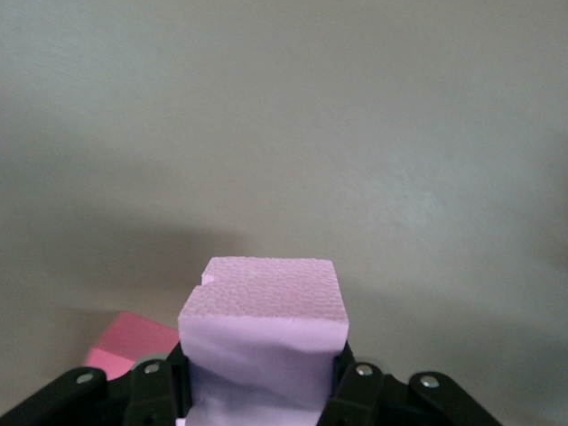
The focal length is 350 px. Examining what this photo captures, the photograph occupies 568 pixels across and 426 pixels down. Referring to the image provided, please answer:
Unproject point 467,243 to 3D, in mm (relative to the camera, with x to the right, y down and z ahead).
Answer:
(161, 27, 302)

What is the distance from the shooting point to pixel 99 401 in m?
0.104

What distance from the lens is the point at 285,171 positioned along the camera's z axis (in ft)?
0.911

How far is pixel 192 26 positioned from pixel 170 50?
2.4cm

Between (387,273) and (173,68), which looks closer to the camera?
(173,68)

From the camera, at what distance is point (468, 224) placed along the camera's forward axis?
11.83 inches

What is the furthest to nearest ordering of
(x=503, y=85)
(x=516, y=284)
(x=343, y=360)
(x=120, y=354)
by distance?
(x=516, y=284)
(x=503, y=85)
(x=120, y=354)
(x=343, y=360)

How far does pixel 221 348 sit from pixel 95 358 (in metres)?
0.138

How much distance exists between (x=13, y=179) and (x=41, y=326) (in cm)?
11.4

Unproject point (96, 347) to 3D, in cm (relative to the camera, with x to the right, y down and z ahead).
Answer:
(-11.9, 8.6, 22.1)

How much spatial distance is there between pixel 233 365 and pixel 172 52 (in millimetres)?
228

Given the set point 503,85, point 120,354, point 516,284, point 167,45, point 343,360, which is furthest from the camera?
point 516,284

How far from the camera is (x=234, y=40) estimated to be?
26.3cm

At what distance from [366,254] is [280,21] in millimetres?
197

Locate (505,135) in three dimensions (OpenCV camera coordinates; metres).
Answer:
(0.189, -0.066, 0.295)

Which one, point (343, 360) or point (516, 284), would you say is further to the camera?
point (516, 284)

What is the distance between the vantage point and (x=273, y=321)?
0.127 meters

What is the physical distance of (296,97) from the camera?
273 mm

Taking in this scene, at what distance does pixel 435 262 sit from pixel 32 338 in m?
0.333

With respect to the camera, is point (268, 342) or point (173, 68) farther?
point (173, 68)

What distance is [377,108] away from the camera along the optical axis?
0.281m

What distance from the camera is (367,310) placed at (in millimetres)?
299

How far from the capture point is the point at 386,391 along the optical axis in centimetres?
10.7
